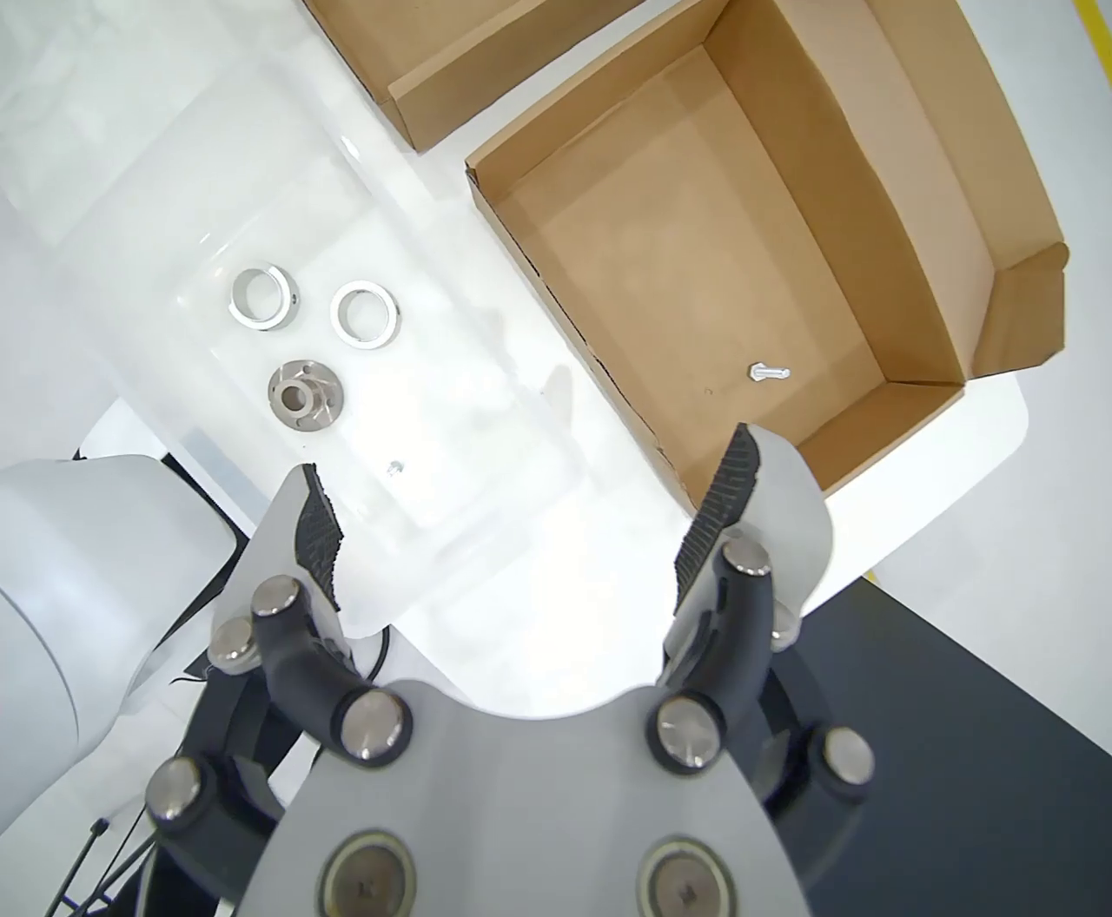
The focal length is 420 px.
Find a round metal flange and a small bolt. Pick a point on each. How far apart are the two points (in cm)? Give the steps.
Round metal flange: at (302, 390), depth ≈ 30.5 cm
Small bolt: at (758, 371), depth ≈ 32.7 cm
Difference in the image plane ≈ 35.1 cm
Depth difference = 32.7 − 30.5 = 2.2 cm
Distance = √(difference in the image plane² + depth difference²) = √(35.1² + 2.2²) = 35.2 cm
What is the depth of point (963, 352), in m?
0.278
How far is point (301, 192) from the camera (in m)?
0.294
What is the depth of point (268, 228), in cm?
29.8
